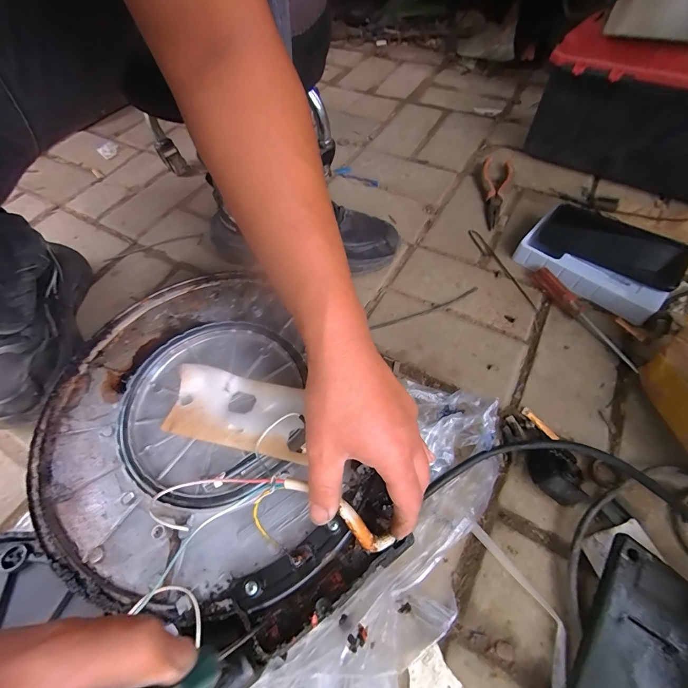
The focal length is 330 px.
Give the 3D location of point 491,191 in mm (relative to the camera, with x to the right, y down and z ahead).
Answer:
(239, -247, 537)

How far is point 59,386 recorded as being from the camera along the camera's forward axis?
0.326 meters

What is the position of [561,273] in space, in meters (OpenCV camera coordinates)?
(0.284, -0.093, 0.434)

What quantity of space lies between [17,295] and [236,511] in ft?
1.017

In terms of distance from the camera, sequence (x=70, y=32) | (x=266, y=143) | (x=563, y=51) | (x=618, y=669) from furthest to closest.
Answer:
(x=563, y=51) → (x=70, y=32) → (x=618, y=669) → (x=266, y=143)

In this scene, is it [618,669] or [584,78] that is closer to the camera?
[618,669]

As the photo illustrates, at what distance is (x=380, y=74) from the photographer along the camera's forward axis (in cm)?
81.2

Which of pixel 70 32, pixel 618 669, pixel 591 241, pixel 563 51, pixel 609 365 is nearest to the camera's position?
pixel 618 669

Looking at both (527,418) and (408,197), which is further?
(408,197)

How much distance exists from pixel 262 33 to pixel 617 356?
0.472 m

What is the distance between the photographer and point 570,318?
0.426 metres

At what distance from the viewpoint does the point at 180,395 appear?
323mm

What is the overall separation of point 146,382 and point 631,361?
1.768 feet

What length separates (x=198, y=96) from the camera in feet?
0.718

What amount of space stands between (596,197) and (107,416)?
731 mm

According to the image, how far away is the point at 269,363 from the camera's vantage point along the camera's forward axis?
0.343 m

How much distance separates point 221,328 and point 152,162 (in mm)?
526

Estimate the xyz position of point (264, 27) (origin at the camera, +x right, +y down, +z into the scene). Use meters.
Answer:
(-0.052, -0.206, 0.216)

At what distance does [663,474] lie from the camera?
31.5 centimetres

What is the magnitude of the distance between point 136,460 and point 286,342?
170 millimetres

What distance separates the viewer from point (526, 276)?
0.461 meters

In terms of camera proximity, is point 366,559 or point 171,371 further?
point 171,371

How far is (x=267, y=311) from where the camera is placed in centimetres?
37.3
